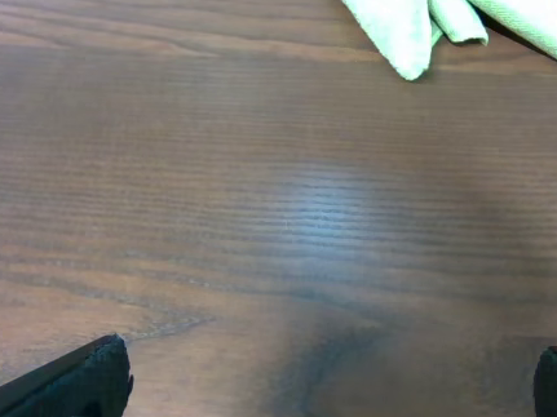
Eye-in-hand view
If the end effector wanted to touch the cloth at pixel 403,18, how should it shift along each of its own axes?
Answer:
4.9 centimeters to the right, then 8.0 centimeters up, then 24.2 centimeters forward
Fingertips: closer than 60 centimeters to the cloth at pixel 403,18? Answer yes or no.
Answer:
yes
